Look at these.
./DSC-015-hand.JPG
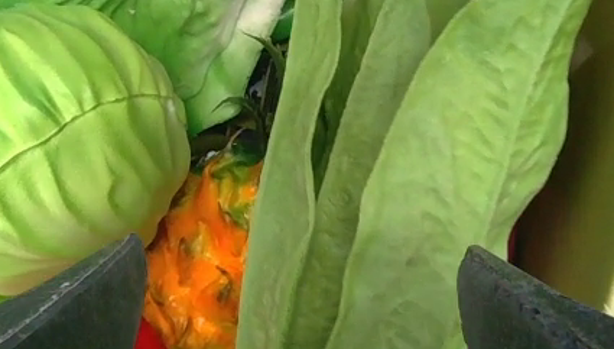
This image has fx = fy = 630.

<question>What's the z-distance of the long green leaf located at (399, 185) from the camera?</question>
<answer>Around 15.6 centimeters.</answer>
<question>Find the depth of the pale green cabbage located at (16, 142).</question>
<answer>Around 16.0 centimeters.</answer>
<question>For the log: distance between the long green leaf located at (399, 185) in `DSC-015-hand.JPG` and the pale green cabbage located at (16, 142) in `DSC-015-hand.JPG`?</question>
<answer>Around 9.8 centimeters.</answer>
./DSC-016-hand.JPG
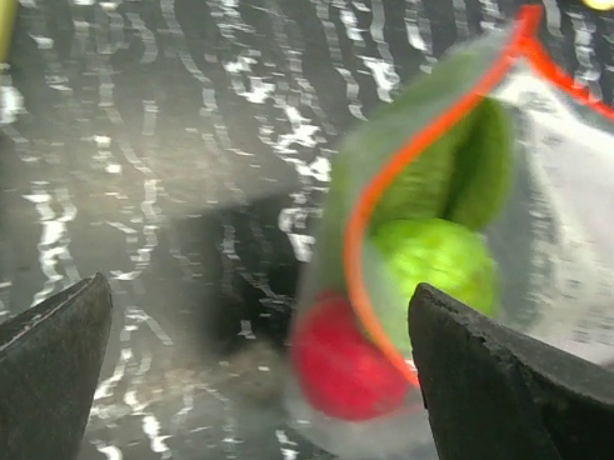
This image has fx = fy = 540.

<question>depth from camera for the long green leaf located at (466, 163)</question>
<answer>Around 22.4 centimeters.</answer>
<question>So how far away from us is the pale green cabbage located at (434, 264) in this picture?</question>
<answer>Around 22.3 centimeters.</answer>
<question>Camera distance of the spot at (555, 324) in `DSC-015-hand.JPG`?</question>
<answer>Around 9.3 centimeters.</answer>
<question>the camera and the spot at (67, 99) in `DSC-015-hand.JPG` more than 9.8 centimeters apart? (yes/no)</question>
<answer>Yes.</answer>
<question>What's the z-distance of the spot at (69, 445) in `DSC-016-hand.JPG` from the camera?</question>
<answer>Around 11.7 centimeters.</answer>
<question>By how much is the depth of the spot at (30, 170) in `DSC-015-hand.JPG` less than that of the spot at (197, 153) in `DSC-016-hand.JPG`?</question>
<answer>26.1 centimeters.</answer>
